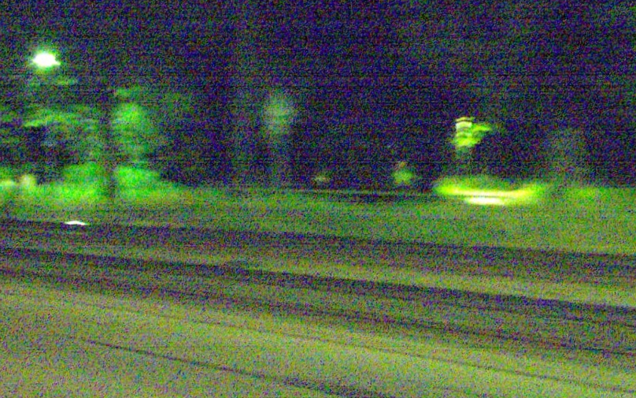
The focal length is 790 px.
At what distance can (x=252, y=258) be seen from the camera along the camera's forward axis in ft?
46.0

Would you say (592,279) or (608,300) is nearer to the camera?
(608,300)

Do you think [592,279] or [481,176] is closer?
[592,279]

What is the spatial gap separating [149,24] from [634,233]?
13536 millimetres

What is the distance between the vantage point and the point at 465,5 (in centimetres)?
1890

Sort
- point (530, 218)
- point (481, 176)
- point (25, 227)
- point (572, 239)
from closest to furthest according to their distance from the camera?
point (572, 239), point (530, 218), point (25, 227), point (481, 176)

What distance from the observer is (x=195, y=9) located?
69.3ft

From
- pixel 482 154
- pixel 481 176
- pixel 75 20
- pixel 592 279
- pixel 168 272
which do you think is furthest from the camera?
pixel 481 176

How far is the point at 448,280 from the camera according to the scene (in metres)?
11.3

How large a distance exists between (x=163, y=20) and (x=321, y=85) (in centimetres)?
764

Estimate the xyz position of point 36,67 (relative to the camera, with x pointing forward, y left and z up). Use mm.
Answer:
(26494, 9558, 4341)

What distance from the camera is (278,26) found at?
30.8 metres

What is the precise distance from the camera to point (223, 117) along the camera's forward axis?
37.1 m

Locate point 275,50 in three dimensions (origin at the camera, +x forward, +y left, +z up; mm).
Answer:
(29406, 1590, 5471)

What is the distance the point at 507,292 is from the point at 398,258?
3969mm

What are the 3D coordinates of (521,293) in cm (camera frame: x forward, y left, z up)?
(985, -253, -114)

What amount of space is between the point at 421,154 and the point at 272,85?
1150 cm

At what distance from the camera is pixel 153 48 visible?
21218 mm

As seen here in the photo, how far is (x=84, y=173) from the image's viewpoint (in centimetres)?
3857

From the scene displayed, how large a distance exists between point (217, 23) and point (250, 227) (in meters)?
9.11

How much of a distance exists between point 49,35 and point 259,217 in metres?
9.55

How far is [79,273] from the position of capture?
12.6 metres

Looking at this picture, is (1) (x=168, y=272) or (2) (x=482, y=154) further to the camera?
(2) (x=482, y=154)
